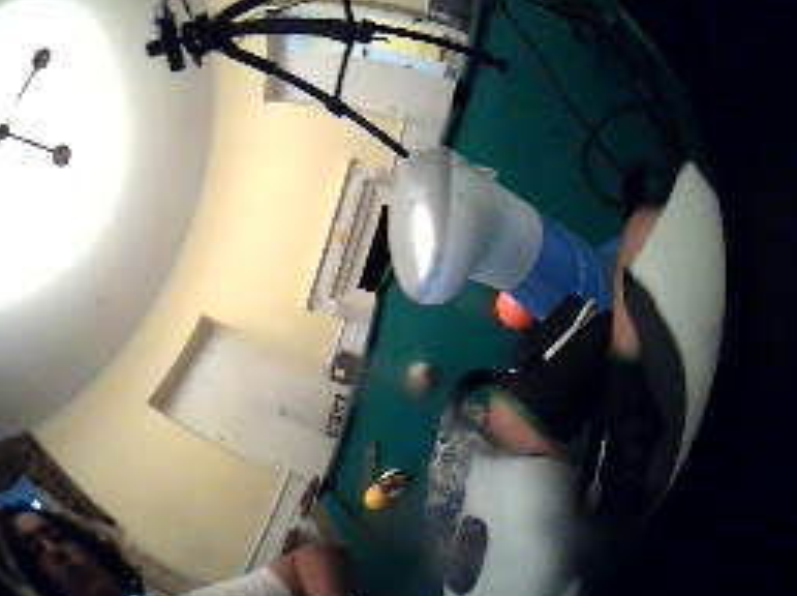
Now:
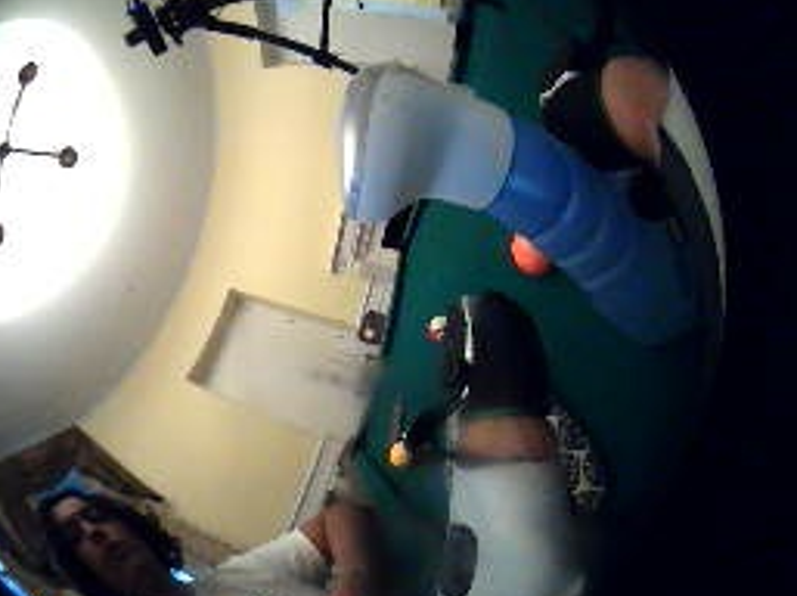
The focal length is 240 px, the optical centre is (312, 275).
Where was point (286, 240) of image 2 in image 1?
[266, 273]
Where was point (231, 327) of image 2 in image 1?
[199, 354]
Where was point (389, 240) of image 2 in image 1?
[367, 283]
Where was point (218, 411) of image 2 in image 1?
[178, 440]
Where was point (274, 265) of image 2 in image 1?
[250, 296]
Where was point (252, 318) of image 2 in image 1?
[222, 347]
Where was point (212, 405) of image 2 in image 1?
[172, 433]
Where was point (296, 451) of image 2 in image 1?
[257, 489]
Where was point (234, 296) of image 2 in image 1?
[206, 323]
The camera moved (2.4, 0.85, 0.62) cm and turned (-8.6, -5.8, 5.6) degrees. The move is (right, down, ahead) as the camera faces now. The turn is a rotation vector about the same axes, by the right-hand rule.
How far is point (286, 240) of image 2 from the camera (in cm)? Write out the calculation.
Match in image 1: (266, 273)
Lens distortion: small
Without the rotation = (266, 273) rotated by (8.6, 5.8, -5.6) degrees = (289, 240)
Parallax in x = 289 − 286 = 3 px, too small to triangulate
Estimated depth ≈ 335.0 cm
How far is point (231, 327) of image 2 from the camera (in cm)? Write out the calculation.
Match in image 1: (199, 354)
Lens distortion: too large to triangulate
Estimated depth ≈ 344.0 cm
